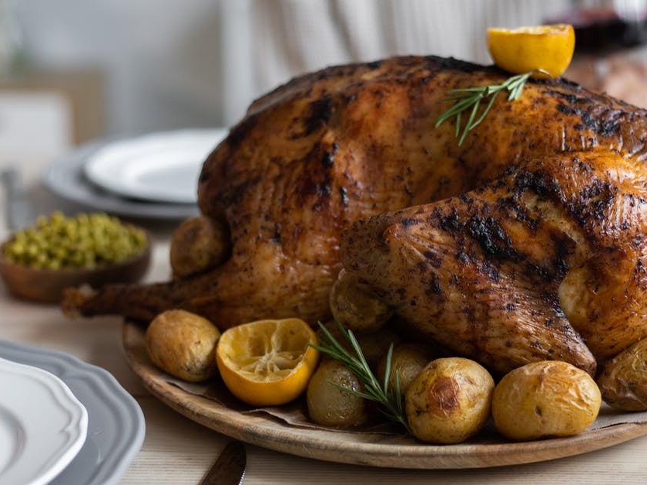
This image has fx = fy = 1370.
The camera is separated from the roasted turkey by 31.3 inches.
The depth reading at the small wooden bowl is 39.1 inches.
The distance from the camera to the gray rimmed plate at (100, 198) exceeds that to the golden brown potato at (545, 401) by 18.6 inches.
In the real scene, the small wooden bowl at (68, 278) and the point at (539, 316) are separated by 14.8 inches, point to point.
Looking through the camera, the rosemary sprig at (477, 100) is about 33.3 inches away.
